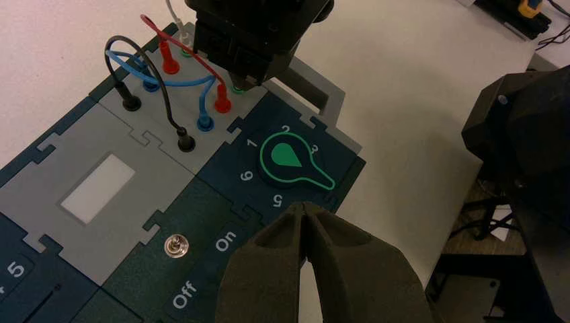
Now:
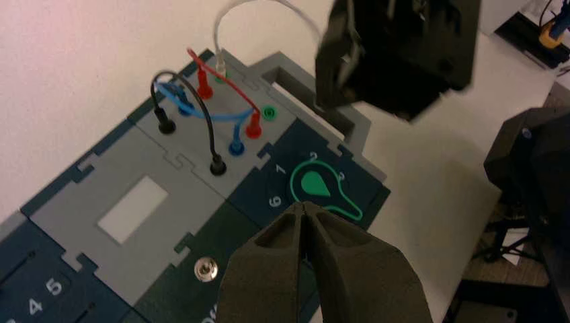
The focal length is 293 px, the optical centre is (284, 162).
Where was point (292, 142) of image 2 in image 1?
[263, 116]
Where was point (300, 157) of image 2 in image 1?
[271, 130]
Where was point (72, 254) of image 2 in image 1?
[34, 236]
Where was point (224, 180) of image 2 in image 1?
[193, 156]
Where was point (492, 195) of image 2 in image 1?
[472, 165]
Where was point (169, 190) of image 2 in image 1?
[136, 168]
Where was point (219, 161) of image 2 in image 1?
[184, 134]
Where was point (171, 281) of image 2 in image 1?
[141, 259]
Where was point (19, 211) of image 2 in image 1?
out of view
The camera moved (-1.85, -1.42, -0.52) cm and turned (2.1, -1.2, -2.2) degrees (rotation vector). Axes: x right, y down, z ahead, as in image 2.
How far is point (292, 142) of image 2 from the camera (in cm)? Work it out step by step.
In image 1: (263, 116)
Lens distortion: small
Without the rotation = (263, 116) rotated by (-2.1, 1.2, 2.2) degrees = (271, 126)
Disparity in x = 271 - 292 = -21 px
Pixels from centre = 271 - 284 = -13 px
Depth = (focal length * move right - pixels from centre * move ahead) / disparity = (293 * (-1.85) - (-13) * (-0.52)) / (-21) = (-542.05 - 6.76) / (-21) = -548.81 / (-21) = 26.1 cm
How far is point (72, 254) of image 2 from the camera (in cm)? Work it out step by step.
In image 1: (34, 236)
Lens distortion: small
Without the rotation = (34, 236) rotated by (-2.1, 1.2, 2.2) degrees = (39, 237)
Disparity in x = 39 - 72 = -33 px
Pixels from centre = 39 - 284 = -245 px
Depth = (focal length * move right - pixels from centre * move ahead) / disparity = (293 * (-1.85) - (-245) * (-0.52)) / (-33) = (-542.05 - 127.4) / (-33) = -669.45 / (-33) = 20.3 cm
